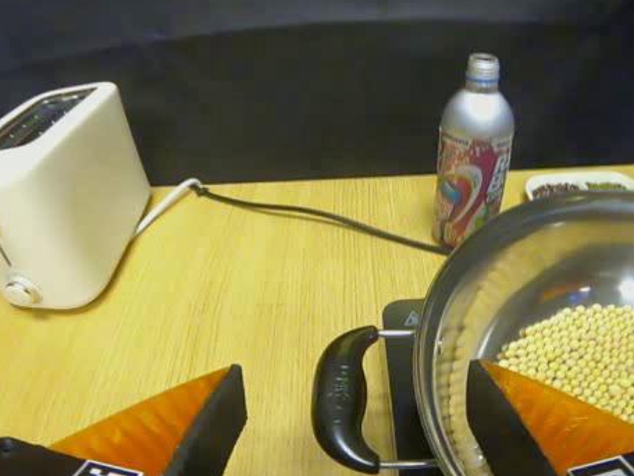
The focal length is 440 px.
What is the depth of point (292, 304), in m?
0.337
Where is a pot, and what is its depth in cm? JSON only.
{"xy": [622, 248], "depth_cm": 25.9}
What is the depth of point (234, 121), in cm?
57.1
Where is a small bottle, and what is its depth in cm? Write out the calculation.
Location: (480, 113)
Edges: (438, 148), (510, 154)
Size in the image = sqrt((510 - 438)^2 + (154 - 148)^2) = 72 px
Actual size: about 5.7 cm
Distance = focal length * actual size / size in the image = 440 * 5.7 / 72 = 34.8 cm
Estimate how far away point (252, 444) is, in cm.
22.6
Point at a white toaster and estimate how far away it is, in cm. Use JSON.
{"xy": [41, 189], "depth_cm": 26.7}
